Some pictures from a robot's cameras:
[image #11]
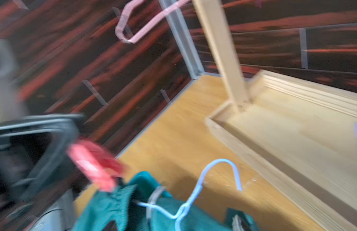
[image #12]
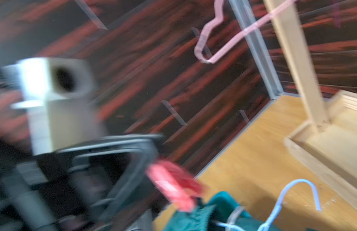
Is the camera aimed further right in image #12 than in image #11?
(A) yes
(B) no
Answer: B
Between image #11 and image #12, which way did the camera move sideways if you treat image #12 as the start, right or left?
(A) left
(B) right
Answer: B
